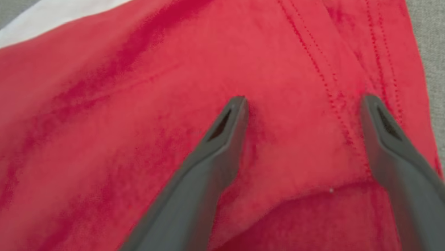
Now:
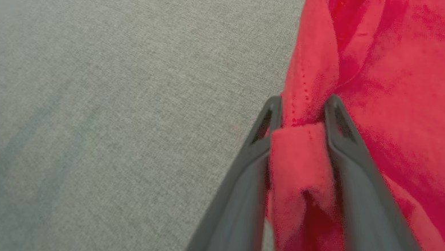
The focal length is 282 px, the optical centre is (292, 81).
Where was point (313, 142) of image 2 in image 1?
moved
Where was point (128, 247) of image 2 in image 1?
out of view
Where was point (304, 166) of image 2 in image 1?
moved
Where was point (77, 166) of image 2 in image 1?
out of view
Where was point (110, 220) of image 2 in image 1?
out of view
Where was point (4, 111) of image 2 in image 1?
out of view
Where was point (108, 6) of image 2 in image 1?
out of view
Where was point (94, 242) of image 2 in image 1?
out of view
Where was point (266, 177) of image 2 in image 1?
on the gripper
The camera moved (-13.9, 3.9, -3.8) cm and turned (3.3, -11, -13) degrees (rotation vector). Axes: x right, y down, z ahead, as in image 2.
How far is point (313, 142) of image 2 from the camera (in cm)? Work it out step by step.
In image 1: it moved, so can't triangulate
Depth: about 7.8 cm
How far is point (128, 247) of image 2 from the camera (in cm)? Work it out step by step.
In image 1: out of view, so can't triangulate
Depth: about 14.6 cm
